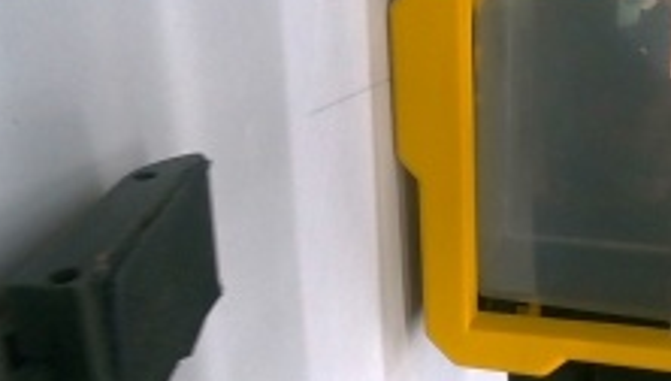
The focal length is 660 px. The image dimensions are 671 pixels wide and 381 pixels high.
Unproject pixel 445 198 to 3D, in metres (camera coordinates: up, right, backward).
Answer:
(-0.002, 0.037, -0.218)

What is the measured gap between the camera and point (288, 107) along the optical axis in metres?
0.156

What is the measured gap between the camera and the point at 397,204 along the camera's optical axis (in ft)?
0.752

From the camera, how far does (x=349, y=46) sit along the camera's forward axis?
18.5 cm

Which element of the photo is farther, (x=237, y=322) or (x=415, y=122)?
(x=415, y=122)

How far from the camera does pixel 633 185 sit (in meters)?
0.201

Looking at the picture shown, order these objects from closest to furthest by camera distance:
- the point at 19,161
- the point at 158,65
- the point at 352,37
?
the point at 19,161, the point at 158,65, the point at 352,37

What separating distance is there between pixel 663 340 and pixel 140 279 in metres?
0.188

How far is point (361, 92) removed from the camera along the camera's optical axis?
0.196 metres

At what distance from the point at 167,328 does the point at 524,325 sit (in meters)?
0.170

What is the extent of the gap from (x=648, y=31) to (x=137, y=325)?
0.173m

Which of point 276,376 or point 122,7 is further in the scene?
point 276,376

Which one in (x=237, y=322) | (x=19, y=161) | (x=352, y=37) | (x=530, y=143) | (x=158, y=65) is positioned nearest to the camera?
(x=19, y=161)

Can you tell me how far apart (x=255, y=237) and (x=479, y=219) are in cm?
10.5

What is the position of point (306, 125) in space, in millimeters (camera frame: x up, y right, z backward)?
(16, -7, -165)

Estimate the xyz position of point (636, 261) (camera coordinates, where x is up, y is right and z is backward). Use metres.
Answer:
(-0.023, 0.099, -0.207)

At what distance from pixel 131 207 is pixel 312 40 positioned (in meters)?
0.096

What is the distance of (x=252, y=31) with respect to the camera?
0.139m

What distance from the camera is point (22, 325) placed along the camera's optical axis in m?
0.065

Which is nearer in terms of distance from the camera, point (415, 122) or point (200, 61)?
point (200, 61)

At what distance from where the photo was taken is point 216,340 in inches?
5.28

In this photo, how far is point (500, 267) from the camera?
22.9cm

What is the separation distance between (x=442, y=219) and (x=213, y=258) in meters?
0.135
